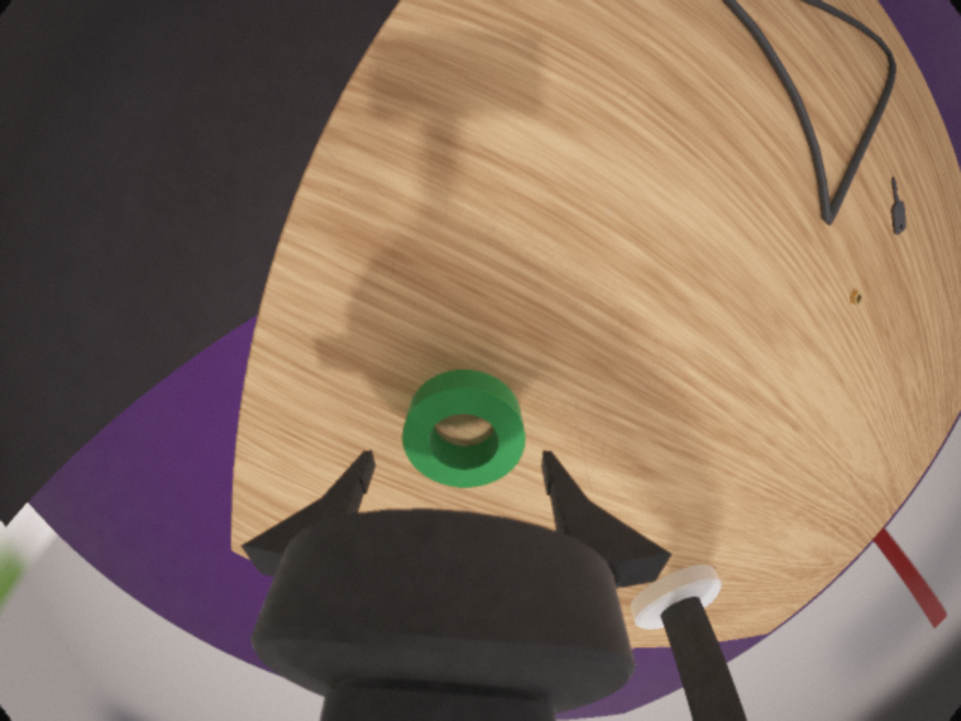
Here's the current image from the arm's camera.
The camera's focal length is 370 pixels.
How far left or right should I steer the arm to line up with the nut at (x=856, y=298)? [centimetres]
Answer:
Should be 25.5 centimetres right.
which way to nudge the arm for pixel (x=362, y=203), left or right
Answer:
Pretty sure it's left.
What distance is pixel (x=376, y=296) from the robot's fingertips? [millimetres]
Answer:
Pixel (x=376, y=296) is 77 millimetres away.
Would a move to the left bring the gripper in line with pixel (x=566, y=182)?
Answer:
no
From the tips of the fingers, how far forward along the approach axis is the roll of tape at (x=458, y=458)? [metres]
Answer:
0.035 metres from the fingertips.
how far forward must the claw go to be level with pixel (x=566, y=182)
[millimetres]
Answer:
51 millimetres.
